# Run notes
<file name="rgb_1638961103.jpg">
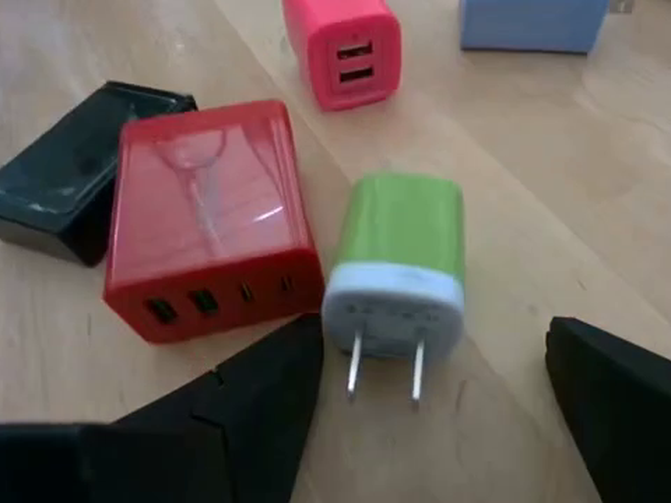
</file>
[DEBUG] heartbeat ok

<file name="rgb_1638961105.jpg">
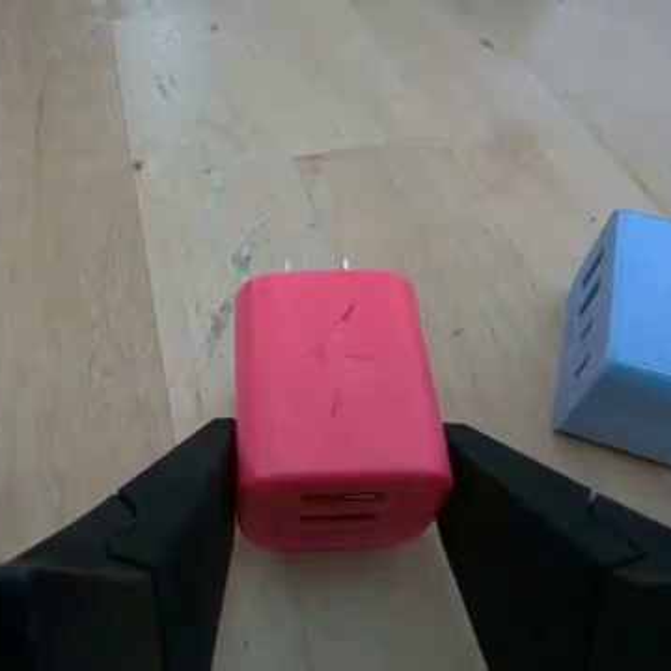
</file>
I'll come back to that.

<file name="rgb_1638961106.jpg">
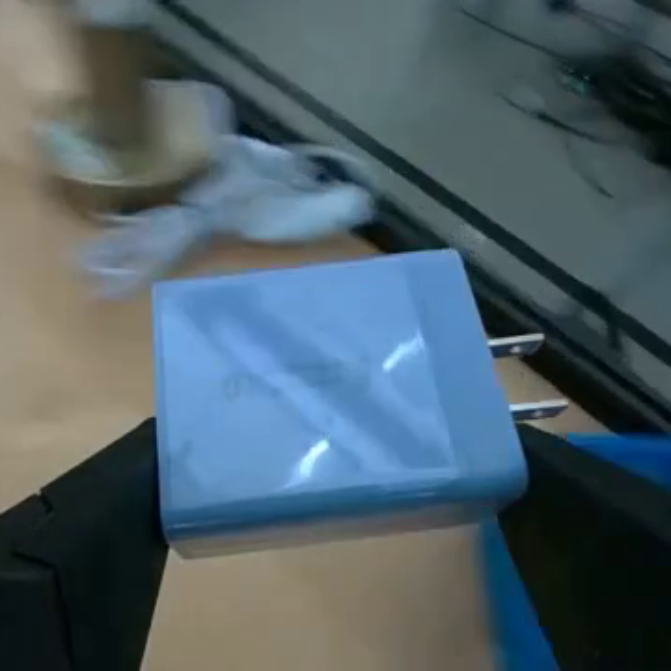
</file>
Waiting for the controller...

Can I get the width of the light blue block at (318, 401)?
5.0 centimeters
